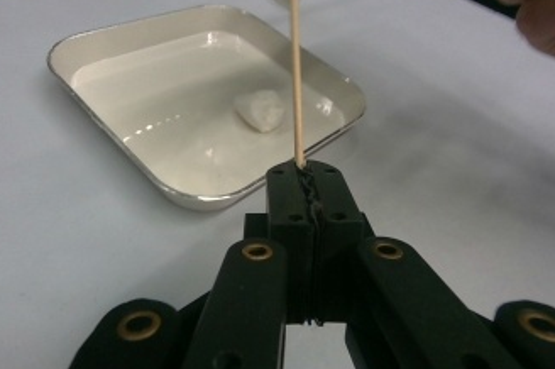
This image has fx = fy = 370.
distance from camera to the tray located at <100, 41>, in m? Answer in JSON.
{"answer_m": 0.231}
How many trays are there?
One
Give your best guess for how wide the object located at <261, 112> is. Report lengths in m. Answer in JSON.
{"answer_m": 0.028}
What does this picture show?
A black gripper holds a thin wooden stick upright in front of a shallow metal tray with a small white lump in it, on a pale surface.
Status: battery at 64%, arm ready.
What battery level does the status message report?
64%
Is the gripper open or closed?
Closed, on a thin stick
